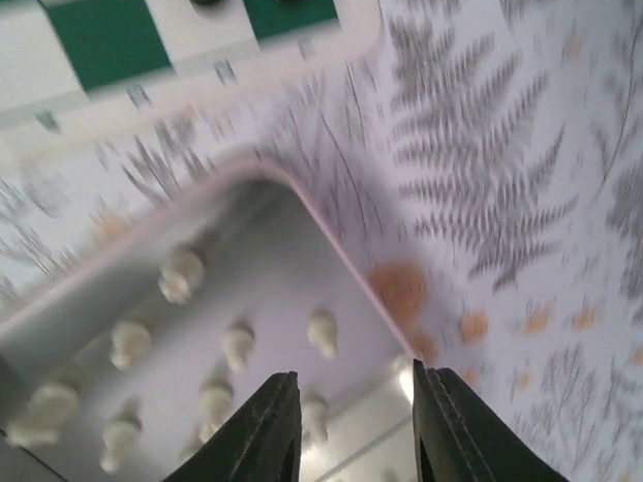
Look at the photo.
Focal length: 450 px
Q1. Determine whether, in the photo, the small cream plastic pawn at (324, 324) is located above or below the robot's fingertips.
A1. Above.

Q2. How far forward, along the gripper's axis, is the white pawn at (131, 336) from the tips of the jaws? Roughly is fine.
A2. About 0.09 m.

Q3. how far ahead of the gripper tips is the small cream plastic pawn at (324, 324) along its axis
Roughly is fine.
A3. About 0.12 m.

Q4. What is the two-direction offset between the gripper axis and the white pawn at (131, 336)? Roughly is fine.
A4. Left 0.11 m; down 0.06 m.

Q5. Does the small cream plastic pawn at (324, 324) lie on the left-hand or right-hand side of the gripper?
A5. Left.

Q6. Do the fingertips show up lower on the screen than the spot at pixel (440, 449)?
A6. No.

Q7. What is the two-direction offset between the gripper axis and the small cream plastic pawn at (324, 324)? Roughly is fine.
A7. Left 0.02 m; down 0.07 m.

